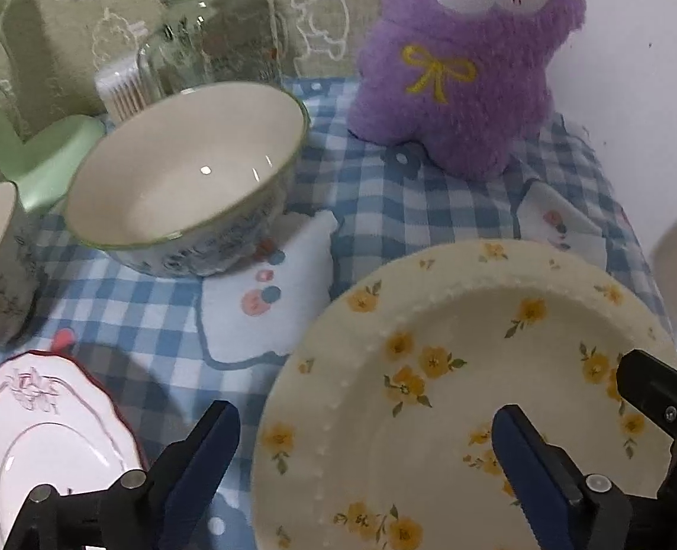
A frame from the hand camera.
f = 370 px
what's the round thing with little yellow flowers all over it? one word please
plate
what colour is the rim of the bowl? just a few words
a soft green
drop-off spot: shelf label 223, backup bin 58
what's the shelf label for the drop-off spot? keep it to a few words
shelf label 223
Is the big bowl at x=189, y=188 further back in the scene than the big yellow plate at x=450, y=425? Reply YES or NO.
YES
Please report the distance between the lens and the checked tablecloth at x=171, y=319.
approximately 180 millimeters
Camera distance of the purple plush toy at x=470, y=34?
approximately 161 millimeters
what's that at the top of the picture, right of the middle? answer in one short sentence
it's a fuzzy purple plush toy.
